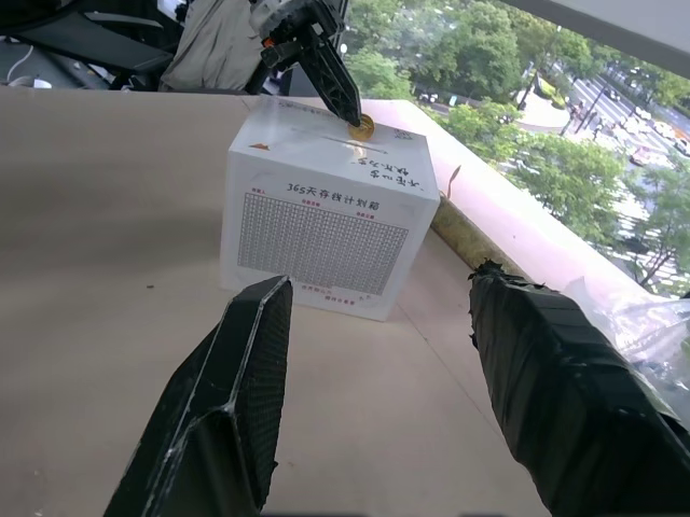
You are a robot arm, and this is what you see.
Q1. how far between the point at 410,260 and the point at 150,285
Measure in millimetres. Number only.
A1. 252

Q2. How much depth separates the point at 150,285 from the point at 643,37, in millimetres? Number only.
A2. 181

Q3. is the point at 325,282 closer than 550 millimetres to the camera
A3. Yes

Q4. Can you tell how far the point at 410,260 is from the camera, in millimetres? Number only.
A4. 410

Q5. Checking: how far is the point at 298,108 from my camera right now, in millimetres? Number only.
A5. 446

Q6. The point at 346,306 to the point at 643,37, how far, in millimetres? Number only.
A6. 571

Q7. Not the pixel distance, the real one: how far is the point at 415,168 from the point at 325,282, in millimetres? Number only.
A7. 146

